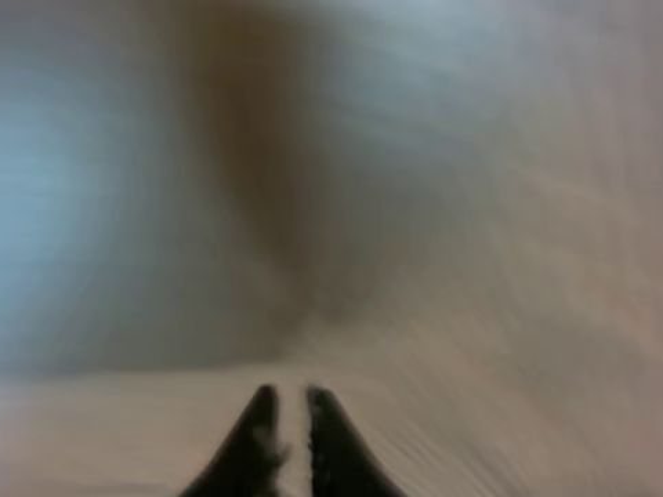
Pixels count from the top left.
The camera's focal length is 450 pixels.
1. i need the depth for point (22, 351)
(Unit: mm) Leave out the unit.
98
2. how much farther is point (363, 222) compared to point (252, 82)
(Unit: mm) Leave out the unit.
21
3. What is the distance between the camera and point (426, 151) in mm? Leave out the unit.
86
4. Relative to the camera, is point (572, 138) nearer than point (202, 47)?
No
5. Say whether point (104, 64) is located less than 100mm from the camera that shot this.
Yes
